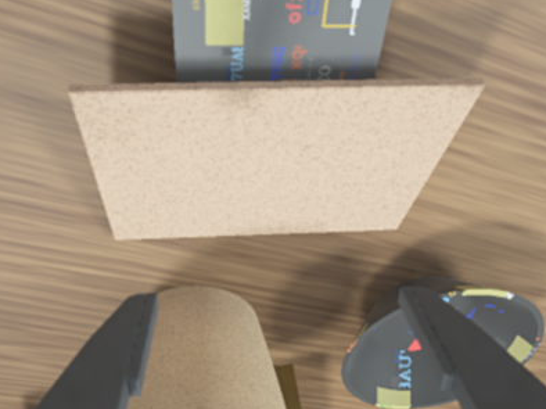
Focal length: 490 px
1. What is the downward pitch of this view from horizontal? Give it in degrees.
51
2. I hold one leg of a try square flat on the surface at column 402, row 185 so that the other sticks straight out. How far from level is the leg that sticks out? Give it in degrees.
73
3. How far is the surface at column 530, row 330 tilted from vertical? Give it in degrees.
36
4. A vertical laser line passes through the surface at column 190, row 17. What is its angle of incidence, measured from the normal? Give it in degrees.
0
